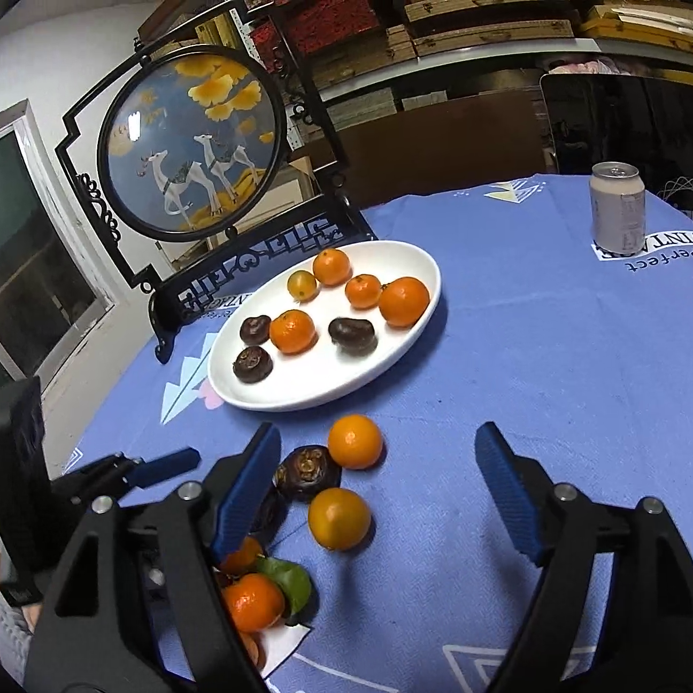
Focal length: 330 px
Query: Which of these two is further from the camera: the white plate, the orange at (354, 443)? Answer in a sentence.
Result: The white plate is further away.
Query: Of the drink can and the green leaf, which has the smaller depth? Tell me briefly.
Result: the green leaf
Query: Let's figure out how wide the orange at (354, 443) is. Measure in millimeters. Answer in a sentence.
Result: That'd be about 36 mm.
